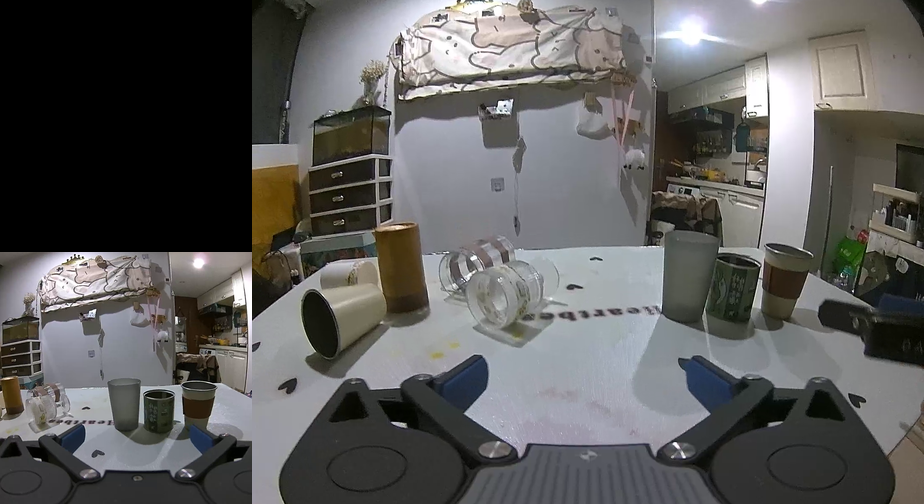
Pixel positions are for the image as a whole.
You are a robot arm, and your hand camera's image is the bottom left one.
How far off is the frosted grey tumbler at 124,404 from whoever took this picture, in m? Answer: roughly 0.362 meters
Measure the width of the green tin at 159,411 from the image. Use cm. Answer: roughly 6.8 centimeters
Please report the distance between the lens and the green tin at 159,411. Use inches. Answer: roughly 13.8 inches
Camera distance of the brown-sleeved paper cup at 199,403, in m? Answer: roughly 0.333 meters
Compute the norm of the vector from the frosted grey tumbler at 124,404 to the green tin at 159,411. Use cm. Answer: roughly 7.5 centimeters
